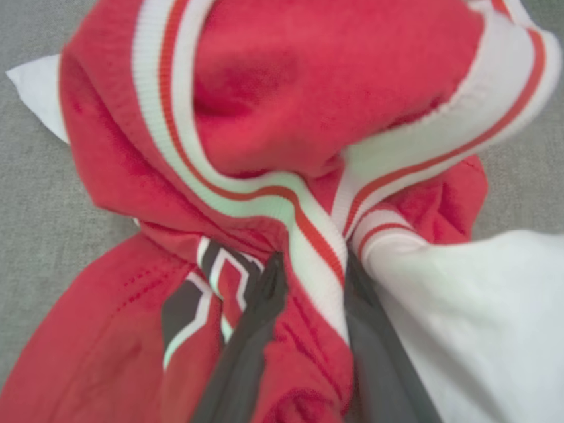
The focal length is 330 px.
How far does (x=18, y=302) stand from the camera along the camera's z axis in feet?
0.407

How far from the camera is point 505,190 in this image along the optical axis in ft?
0.349

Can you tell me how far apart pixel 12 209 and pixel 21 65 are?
0.079 meters

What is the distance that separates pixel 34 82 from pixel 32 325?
0.111 metres

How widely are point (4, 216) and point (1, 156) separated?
0.106 ft

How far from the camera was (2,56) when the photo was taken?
0.179 metres

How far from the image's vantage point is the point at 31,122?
155 millimetres

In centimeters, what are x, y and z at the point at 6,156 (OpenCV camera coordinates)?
(-12.0, -2.4, 15.2)

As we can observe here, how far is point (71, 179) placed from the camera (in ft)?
0.446

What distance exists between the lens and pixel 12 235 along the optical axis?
135 mm

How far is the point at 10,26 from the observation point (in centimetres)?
18.5

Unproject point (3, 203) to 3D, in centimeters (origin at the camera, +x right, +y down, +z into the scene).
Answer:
(-11.4, -0.3, 14.2)

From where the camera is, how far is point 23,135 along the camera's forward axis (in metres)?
0.153

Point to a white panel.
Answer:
(545, 333)
